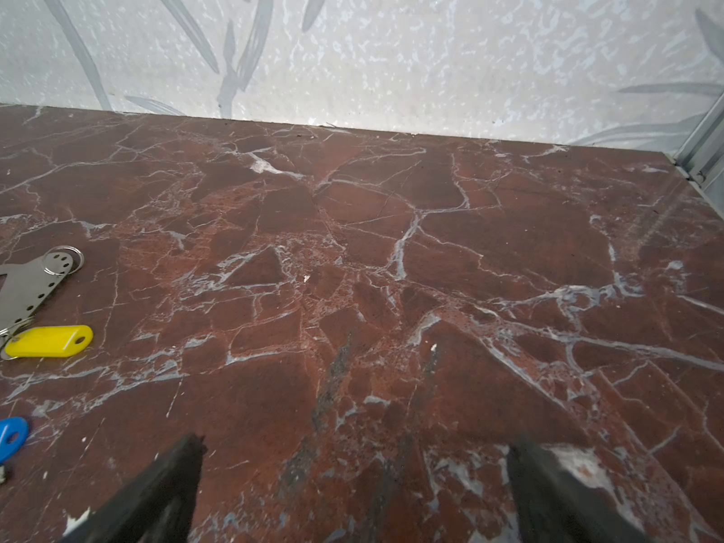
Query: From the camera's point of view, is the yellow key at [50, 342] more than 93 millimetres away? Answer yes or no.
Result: Yes.
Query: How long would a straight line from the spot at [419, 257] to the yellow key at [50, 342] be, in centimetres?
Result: 25.7 centimetres.
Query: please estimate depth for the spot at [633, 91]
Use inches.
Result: 14.0 inches.
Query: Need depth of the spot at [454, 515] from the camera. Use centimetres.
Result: 14.0 centimetres.
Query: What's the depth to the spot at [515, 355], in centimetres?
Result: 19.3 centimetres.
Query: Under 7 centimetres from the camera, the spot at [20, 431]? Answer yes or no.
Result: No.
